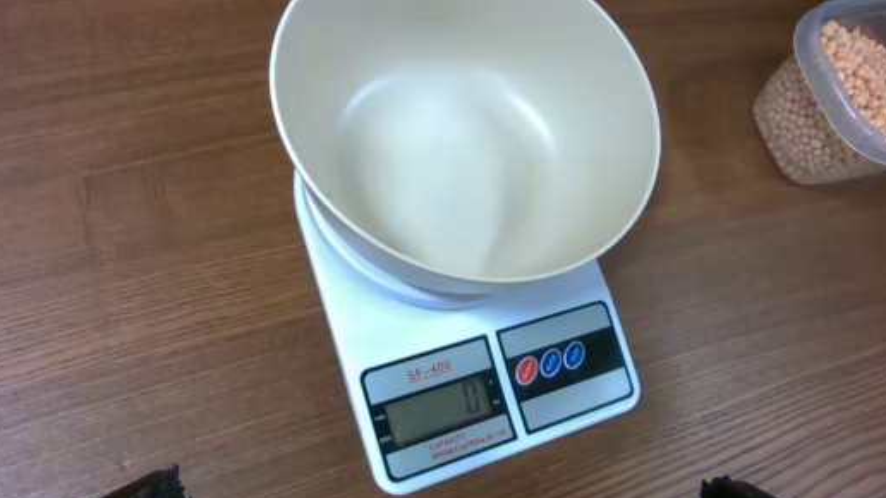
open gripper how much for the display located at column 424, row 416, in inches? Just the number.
0.8
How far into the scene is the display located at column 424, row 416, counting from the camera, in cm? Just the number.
27.1
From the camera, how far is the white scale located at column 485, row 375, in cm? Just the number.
28.3
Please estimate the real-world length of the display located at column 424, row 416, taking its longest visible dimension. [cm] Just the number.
4.9
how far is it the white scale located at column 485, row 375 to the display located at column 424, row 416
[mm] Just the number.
37
